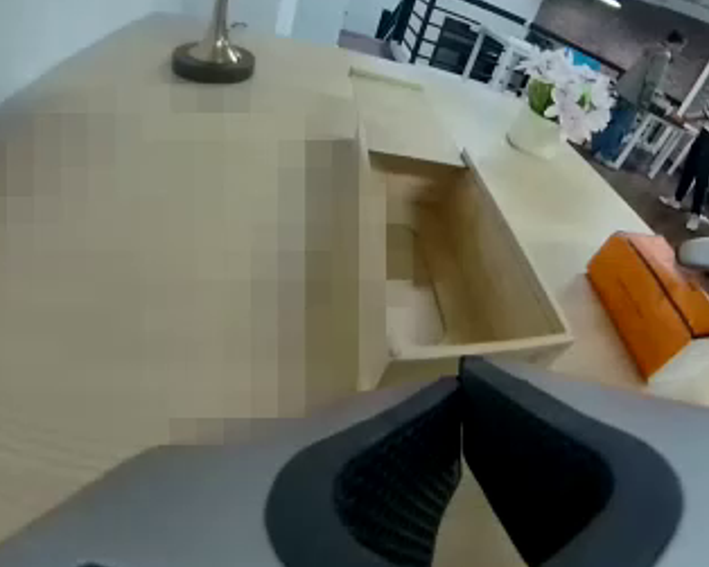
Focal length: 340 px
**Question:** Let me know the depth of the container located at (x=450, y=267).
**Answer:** Looking through the camera, the container located at (x=450, y=267) is about 0.308 m away.

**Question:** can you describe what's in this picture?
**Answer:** a dark gripper is reaching over a light wooden table with an open wooden box whose lid is slid back. around it are a metal stand with a dark round base, a white pot of pale flowers and an orange item on the right. in the background there are people, white furniture and a dark railing, and part of the image looks pixelated.

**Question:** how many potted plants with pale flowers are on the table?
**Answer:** there's just one potted plant with pale flowers.

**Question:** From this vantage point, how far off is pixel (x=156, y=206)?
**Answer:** Pixel (x=156, y=206) sits 0.291 m from the camera.

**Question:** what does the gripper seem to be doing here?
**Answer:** it seems to be working with the wooden box, maybe opening or closing its sliding lid or moving something in or out, but it's hard to say which.

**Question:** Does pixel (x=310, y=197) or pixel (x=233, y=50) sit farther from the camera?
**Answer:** Looking at pixel (x=310, y=197) and pixel (x=233, y=50), the one further back is pixel (x=233, y=50).

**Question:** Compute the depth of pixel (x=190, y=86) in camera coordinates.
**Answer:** Looking through the camera, pixel (x=190, y=86) is about 0.428 m away.

